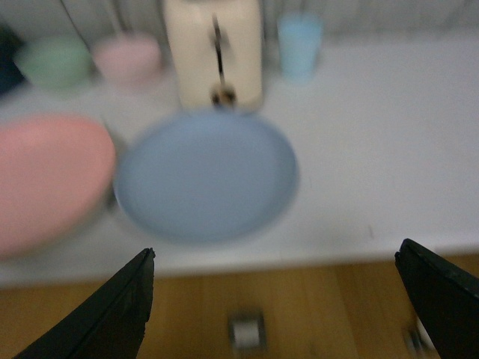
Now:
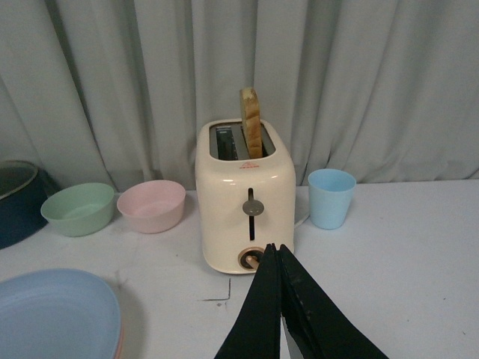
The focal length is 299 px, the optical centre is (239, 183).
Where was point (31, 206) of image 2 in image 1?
[3, 58]
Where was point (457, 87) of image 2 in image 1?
out of view
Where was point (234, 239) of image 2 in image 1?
[204, 76]
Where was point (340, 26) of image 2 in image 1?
out of view
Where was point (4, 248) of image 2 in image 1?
out of view
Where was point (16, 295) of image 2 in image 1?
[14, 135]
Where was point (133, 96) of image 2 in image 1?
out of view
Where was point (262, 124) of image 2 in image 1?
out of view
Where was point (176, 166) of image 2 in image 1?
[146, 18]
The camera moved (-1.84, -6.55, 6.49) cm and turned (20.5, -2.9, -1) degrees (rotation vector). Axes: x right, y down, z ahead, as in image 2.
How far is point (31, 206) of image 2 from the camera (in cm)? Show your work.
In image 1: (3, 58)
Lens distortion: small
Without the rotation = (3, 58) rotated by (-20.5, 2.9, 1) degrees = (44, 170)
Parallax in y = 170 - 206 = -36 px
Pixels from centre = 170 - 183 = -13 px
Depth = (focal length * move down - pixels from centre * move ahead) / parallax = (299 * (-6.55) - (-13) * 6.49) / (-36) = (-1958.45 - (-84.37)) / (-36) = -1874.08 / (-36) = 52.1 cm
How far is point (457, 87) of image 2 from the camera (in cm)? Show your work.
In image 1: out of view, so can't triangulate
Depth ≈ 50.5 cm
